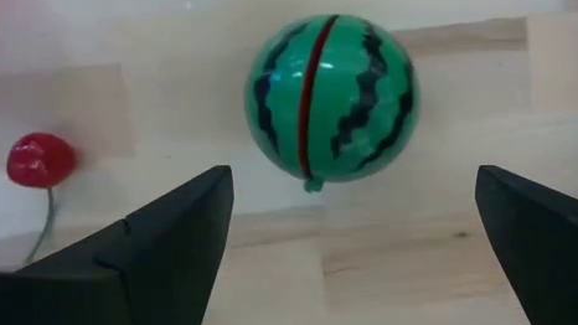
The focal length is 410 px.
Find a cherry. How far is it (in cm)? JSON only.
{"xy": [41, 158], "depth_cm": 16.5}
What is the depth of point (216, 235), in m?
0.091
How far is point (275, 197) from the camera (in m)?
0.187
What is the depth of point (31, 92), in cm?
17.8
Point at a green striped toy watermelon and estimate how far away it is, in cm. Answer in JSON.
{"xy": [331, 89], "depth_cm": 12.4}
